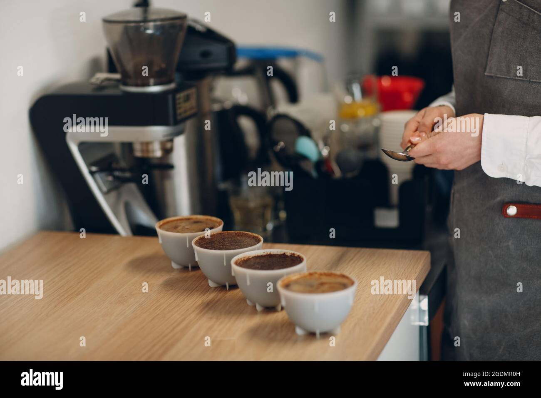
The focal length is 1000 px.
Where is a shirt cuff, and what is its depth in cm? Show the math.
Pixel: (504, 145)
Endpoints: (504, 115), (504, 176)
Size in pixels = 176 − 115 = 61 px
Actual size ≈ 8.3 cm
Depth = focal length × actual size ÷ size in pixels = 1000 × 8.3 ÷ 61 = 136.1 cm
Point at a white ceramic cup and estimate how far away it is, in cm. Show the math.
Pixel: (316, 306)
Endpoints: (281, 302), (351, 309)
Size in pixels = √((351 − 281)² + (309 − 302)²) = 70 px
Actual size ≈ 8.2 cm
Depth = focal length × actual size ÷ size in pixels = 1000 × 8.2 ÷ 70 = 117.1 cm
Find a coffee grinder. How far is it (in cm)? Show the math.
Pixel: (138, 125)
Endpoints: (96, 231), (182, 13)
Size in pixels = √((182 − 96)² + (231 − 13)²) = 234 px
Actual size ≈ 36.5 cm
Depth = focal length × actual size ÷ size in pixels = 1000 × 36.5 ÷ 234 = 156.0 cm
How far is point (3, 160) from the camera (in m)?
1.50
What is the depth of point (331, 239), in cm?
162.3
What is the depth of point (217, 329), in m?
1.23
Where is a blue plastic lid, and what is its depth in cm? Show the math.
Pixel: (275, 52)
Endpoints: (237, 51), (322, 55)
Size in pixels = √((322 − 237)² + (55 − 51)²) = 85 px
Actual size ≈ 18.4 cm
Depth = focal length × actual size ÷ size in pixels = 1000 × 18.4 ÷ 85 = 216.5 cm
